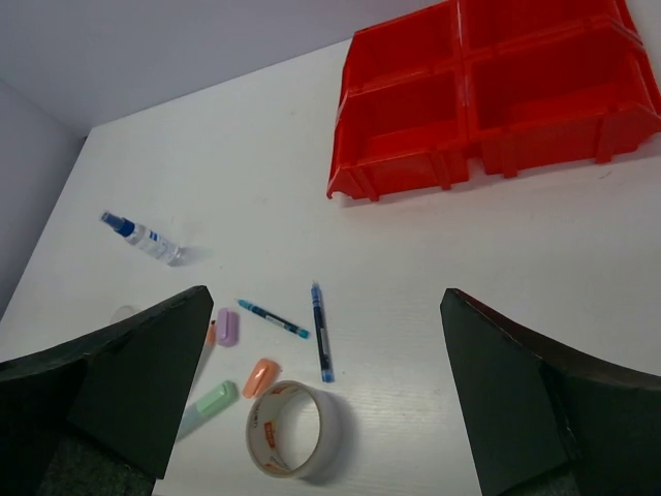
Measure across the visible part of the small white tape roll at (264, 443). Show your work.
Physical size ≈ 9.3 cm
Edge pixels: (246, 429), (340, 429)
Size in the image = 340 − 246 = 94 px
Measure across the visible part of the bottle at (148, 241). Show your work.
Physical size ≈ 12.4 cm
Edge pixels: (103, 215), (179, 259)
Size in the image = √((179 − 103)² + (259 − 215)²) = 88 px
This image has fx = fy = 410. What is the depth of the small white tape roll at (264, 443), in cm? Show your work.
Depth = focal length × physical size ÷ size in the image = 410 × 9.3 ÷ 94 = 40.6 cm
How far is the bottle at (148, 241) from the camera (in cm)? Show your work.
Depth = focal length × physical size ÷ size in the image = 410 × 12.4 ÷ 88 = 57.8 cm
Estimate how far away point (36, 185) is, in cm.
87.2
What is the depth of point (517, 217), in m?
0.43
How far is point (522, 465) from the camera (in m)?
0.08
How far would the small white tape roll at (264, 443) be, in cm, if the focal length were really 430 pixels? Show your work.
Depth = focal length × physical size ÷ size in the image = 430 × 9.3 ÷ 94 = 42.5 cm
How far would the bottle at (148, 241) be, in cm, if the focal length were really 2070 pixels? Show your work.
Depth = focal length × physical size ÷ size in the image = 2070 × 12.4 ÷ 88 = 291.7 cm
